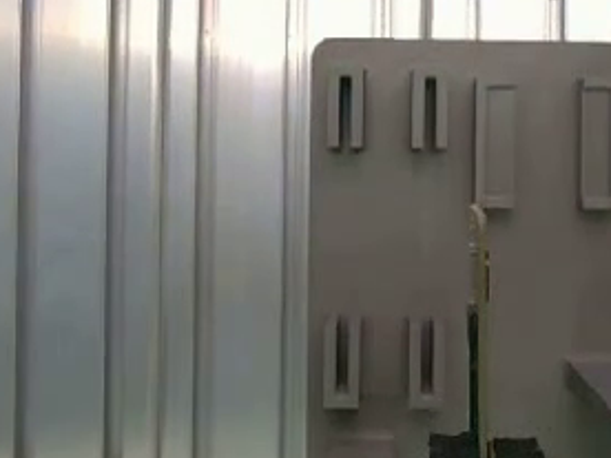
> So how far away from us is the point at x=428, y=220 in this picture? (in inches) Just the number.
15.4
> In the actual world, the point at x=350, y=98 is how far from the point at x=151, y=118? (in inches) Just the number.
3.7
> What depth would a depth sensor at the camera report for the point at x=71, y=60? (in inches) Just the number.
16.1
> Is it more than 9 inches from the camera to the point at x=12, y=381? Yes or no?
yes
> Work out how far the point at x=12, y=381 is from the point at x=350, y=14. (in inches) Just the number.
8.9
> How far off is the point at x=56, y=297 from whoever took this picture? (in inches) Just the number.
16.4
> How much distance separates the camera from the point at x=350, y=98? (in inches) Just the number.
15.0
